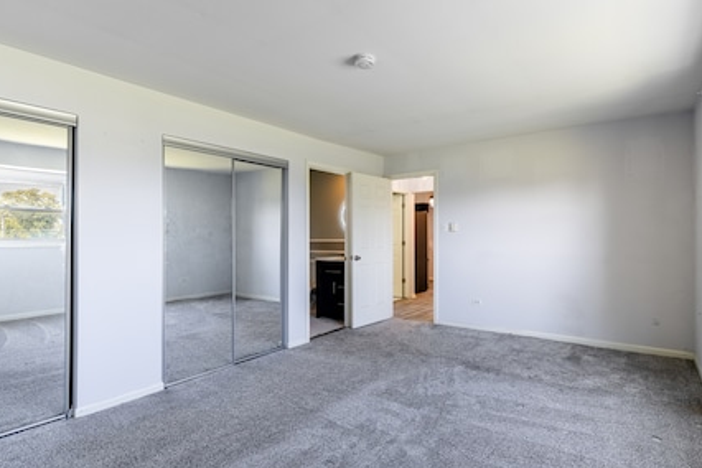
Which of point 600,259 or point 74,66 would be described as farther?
point 600,259

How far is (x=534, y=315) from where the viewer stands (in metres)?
4.40

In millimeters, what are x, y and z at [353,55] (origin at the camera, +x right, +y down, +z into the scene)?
(51, -1209, 2625)

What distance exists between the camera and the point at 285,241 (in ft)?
15.1

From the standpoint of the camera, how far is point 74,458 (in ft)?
8.37

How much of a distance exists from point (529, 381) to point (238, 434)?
2332 millimetres

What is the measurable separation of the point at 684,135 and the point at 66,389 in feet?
19.0

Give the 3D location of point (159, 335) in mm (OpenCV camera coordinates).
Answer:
(-1543, 851, 3543)

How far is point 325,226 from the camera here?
24.1ft

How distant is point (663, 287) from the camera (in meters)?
3.53

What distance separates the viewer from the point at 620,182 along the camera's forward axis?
12.4 ft

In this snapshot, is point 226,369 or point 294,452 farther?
point 226,369

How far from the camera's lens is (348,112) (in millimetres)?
3851

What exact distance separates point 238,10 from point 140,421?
2767 mm

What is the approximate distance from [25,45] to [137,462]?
2671 mm

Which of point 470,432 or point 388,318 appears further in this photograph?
point 388,318

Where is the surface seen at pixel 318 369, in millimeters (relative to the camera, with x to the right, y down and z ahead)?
(-256, 1313, 3806)

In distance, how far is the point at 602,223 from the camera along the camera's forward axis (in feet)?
12.8

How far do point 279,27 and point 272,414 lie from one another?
8.49ft

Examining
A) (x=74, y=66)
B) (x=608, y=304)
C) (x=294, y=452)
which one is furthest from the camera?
(x=608, y=304)

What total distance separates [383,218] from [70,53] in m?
3.83

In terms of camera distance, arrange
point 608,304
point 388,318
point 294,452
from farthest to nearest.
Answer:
1. point 388,318
2. point 608,304
3. point 294,452

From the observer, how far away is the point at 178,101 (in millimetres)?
3677
